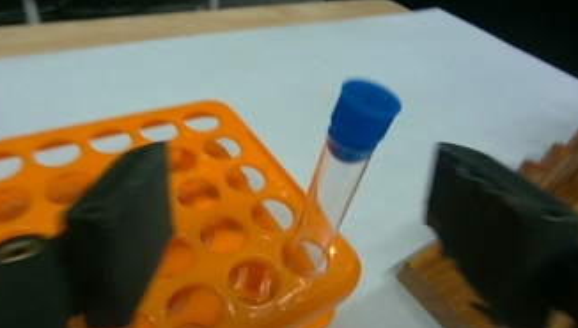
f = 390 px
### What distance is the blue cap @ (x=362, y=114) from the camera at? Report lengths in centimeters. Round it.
10 centimeters

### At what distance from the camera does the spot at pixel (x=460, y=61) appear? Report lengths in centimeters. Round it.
45 centimeters

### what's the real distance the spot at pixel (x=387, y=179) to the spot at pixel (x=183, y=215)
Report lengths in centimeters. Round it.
16 centimeters

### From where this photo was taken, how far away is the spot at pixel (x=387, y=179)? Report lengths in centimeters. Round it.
27 centimeters

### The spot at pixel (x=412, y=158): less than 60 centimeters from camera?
yes

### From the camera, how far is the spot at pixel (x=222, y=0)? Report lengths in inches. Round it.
82 inches

